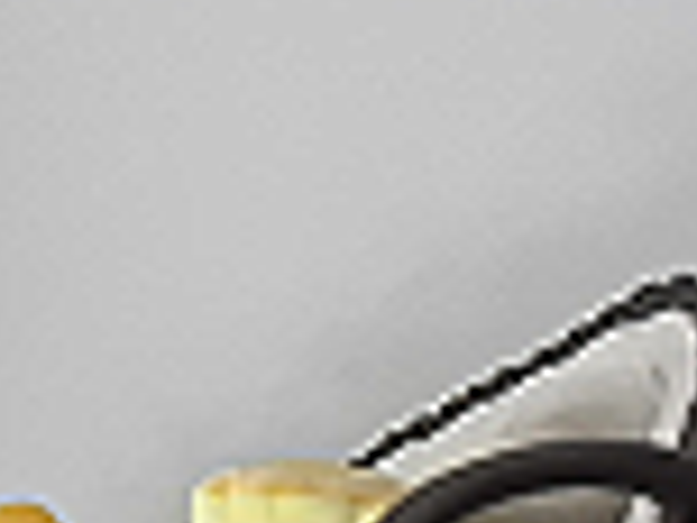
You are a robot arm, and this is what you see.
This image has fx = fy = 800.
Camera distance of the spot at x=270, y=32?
0.354m.
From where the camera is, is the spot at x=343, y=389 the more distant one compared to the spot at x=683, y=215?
Yes.
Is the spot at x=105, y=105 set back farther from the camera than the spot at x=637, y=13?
Yes.
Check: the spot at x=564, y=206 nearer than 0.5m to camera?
Yes.
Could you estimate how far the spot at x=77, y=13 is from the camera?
0.379m.
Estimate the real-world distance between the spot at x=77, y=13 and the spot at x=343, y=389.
0.249m.
